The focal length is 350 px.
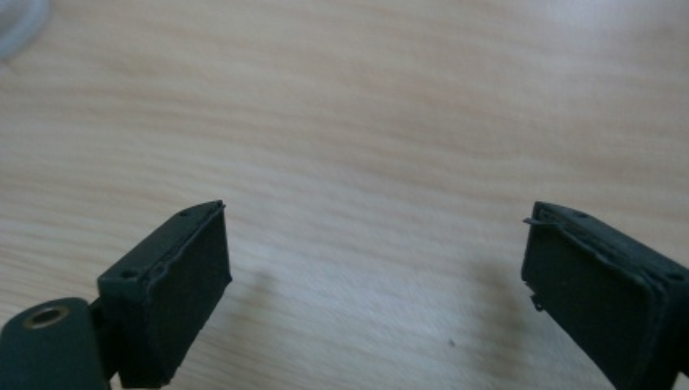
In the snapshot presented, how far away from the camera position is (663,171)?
0.127m

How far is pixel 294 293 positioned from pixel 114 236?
67 mm

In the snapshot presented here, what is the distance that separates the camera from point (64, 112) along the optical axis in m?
0.150

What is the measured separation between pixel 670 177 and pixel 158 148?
0.191 metres

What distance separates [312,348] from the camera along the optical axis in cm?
10.2

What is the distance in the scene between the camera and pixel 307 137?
0.139 m

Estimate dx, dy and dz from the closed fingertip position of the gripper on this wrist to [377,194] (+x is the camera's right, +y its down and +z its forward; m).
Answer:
(0.003, -0.007, 0.013)

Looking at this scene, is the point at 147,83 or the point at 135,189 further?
the point at 147,83

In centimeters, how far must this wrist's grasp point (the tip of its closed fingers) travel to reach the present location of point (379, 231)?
0.9

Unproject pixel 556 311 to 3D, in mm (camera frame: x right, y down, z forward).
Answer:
(48, 26, 79)

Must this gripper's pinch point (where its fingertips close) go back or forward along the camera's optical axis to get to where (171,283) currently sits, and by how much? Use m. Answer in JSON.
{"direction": "back", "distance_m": 0.046}

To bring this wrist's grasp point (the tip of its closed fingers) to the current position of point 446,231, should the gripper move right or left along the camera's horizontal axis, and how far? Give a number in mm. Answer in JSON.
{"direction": "right", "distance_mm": 25}

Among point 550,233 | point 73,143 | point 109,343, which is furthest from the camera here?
point 73,143

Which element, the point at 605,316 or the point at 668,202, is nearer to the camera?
the point at 605,316

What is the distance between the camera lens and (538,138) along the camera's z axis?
13.5 cm

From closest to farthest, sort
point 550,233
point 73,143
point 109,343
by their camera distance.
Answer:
point 109,343, point 550,233, point 73,143

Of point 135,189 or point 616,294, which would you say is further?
point 135,189

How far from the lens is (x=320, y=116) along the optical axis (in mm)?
144

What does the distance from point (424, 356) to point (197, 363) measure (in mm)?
65

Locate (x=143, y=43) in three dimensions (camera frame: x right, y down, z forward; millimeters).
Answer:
(-97, -74, 170)

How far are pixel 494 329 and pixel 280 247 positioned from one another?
7.0 centimetres

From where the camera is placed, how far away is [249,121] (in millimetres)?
144

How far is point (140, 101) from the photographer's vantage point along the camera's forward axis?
0.151 m

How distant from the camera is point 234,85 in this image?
0.154 m

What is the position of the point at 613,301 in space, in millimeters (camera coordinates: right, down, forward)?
(50, 20, 64)

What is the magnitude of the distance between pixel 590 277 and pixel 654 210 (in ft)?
0.254

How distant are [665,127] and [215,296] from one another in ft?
0.564
